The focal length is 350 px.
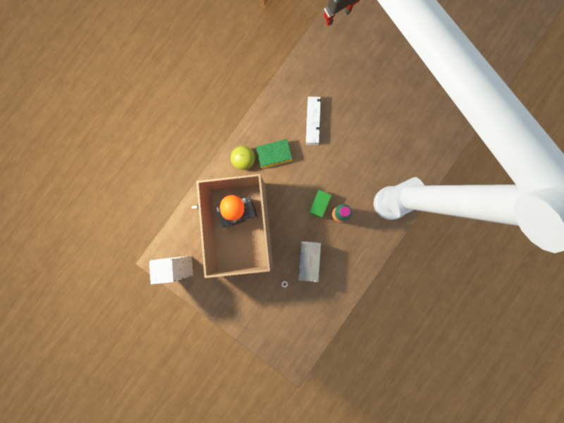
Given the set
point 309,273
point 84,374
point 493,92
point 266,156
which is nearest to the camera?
point 493,92

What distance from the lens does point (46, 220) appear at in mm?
2124

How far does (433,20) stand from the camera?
55.2 cm

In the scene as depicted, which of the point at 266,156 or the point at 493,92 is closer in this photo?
the point at 493,92

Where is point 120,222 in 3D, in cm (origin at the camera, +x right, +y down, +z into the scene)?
(-97.0, 6.6, 210.5)

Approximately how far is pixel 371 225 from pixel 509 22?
0.90 m

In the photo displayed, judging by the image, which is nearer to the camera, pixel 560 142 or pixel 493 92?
pixel 493 92

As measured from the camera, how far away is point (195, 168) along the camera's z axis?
2.12m

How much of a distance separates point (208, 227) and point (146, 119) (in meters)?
1.31

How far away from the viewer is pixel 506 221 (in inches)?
22.75

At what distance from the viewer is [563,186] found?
45.6 cm

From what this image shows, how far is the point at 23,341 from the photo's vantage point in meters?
2.07

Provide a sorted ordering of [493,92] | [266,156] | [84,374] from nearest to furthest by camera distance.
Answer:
1. [493,92]
2. [266,156]
3. [84,374]

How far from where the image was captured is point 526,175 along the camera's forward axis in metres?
0.48

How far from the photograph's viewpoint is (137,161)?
213.3 centimetres

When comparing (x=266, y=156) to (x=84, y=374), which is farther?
(x=84, y=374)

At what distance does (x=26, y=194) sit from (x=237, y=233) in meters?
1.68

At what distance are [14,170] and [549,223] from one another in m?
2.64

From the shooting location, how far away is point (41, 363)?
205.3 cm

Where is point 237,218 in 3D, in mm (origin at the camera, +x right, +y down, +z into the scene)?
(-141, 21, 1120)

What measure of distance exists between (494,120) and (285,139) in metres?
0.79

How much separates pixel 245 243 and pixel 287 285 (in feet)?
0.68

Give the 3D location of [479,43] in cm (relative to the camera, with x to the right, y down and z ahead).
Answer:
(71.5, -61.0, 126.8)
